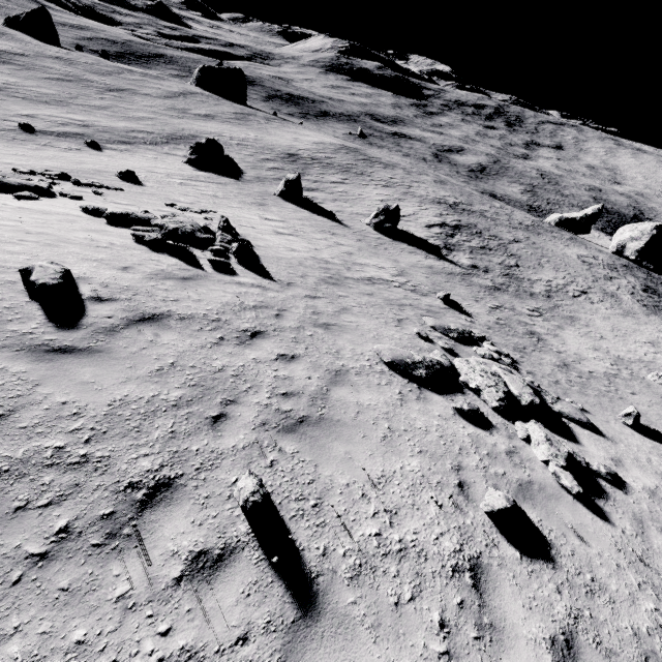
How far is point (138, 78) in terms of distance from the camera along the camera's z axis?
65.8 metres

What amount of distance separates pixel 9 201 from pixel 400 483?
49.9 feet

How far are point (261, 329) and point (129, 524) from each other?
4934 mm

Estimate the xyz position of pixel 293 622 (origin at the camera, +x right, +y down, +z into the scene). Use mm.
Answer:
(-378, 2912, 3311)

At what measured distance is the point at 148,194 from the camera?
19.6 metres

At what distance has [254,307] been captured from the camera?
898 cm

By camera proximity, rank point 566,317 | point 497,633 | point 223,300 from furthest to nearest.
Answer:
point 566,317
point 223,300
point 497,633

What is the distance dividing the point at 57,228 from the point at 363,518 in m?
11.4

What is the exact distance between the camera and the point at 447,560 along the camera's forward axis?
14.0ft

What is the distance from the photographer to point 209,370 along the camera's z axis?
19.9 feet

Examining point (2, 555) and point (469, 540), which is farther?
point (469, 540)

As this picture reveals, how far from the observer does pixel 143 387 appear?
5.23 metres

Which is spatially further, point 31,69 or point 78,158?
point 31,69

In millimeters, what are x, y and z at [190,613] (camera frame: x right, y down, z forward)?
(-1329, 2683, 3139)

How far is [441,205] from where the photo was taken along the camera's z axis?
4009 cm

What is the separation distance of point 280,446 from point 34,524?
2842 millimetres

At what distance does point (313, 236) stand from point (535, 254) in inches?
993

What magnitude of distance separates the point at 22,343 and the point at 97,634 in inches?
175

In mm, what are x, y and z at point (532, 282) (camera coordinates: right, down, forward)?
(16183, -3869, 26625)

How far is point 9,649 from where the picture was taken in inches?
103

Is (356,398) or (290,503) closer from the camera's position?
(290,503)

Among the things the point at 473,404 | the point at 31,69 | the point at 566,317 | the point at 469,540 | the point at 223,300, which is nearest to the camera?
the point at 469,540

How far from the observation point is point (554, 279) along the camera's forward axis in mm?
28781
